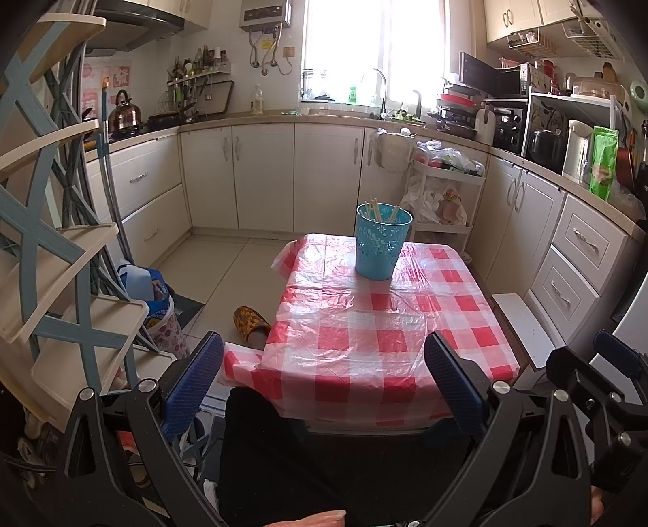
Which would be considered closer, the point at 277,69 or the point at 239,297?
the point at 239,297

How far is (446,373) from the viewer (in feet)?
0.28

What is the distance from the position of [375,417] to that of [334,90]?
6.294 feet

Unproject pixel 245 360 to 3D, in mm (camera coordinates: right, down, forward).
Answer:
(-135, 171, 404)

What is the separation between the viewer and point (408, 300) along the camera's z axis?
1.791 feet

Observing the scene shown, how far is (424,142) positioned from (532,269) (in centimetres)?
82.1

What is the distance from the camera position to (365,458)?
22.37 inches

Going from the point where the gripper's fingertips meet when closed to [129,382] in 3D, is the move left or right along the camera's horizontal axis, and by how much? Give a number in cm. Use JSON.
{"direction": "left", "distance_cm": 32.4}

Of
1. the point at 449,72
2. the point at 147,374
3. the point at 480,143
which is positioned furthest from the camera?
the point at 449,72

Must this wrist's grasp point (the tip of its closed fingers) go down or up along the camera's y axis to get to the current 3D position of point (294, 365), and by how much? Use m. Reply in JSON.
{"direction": "down", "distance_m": 0.133}

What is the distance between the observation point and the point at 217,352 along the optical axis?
10.3cm

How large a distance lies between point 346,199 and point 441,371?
1.36 metres

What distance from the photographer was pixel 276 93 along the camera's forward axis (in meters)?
1.48

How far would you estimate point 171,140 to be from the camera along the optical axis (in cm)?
115.3

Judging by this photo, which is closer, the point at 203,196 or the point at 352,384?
the point at 352,384

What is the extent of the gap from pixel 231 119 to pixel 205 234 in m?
0.81

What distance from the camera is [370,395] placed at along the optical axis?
1.185 feet

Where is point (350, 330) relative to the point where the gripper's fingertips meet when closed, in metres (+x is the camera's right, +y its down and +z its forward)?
(0.055, 0.093, 0.333)

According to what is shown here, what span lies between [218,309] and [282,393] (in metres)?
0.80

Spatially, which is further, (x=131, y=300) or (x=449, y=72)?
(x=449, y=72)

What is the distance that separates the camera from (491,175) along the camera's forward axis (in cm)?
109.1

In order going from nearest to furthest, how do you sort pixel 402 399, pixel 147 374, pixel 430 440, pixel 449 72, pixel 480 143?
pixel 402 399 < pixel 147 374 < pixel 430 440 < pixel 480 143 < pixel 449 72

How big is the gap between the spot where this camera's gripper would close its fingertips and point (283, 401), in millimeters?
330

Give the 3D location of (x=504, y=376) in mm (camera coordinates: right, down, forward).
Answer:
(350, 217, 348)

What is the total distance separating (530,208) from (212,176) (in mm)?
1709

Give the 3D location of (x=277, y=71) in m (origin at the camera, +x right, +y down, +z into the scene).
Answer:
(-0.325, -1.389, 1.392)

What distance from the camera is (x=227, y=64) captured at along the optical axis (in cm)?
131.9
